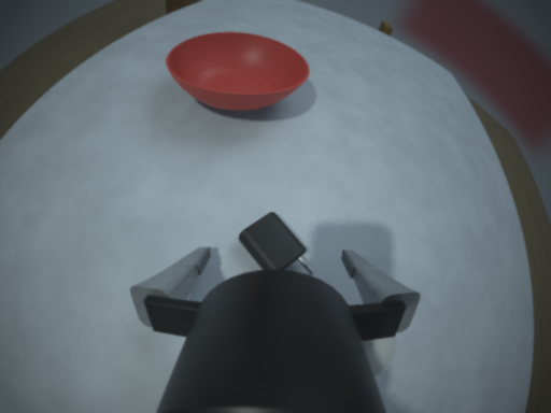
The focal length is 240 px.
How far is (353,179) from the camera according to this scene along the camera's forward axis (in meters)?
0.234

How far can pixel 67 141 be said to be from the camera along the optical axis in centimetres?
18.7

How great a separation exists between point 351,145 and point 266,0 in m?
0.655

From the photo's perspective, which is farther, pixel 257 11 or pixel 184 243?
pixel 257 11

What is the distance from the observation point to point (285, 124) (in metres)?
0.254

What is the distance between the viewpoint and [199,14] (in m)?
0.408

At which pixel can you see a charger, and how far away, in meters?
(273, 244), 0.165 meters

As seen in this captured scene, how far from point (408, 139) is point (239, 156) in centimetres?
24.2

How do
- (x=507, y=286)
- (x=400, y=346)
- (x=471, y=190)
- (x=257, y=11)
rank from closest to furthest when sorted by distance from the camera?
(x=400, y=346), (x=507, y=286), (x=471, y=190), (x=257, y=11)

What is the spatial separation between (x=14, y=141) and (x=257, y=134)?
0.324 m

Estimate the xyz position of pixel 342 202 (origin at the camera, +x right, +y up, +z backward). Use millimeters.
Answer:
(62, 3, -216)

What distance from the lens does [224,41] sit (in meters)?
0.264

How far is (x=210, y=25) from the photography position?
375 mm

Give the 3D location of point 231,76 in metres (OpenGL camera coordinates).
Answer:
(-0.056, 0.167, -0.277)

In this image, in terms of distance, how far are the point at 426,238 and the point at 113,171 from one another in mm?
315

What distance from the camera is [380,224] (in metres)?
0.214

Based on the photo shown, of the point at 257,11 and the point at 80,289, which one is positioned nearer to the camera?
the point at 80,289

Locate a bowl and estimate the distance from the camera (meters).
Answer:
[237, 70], 0.284 meters

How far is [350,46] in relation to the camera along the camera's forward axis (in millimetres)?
446
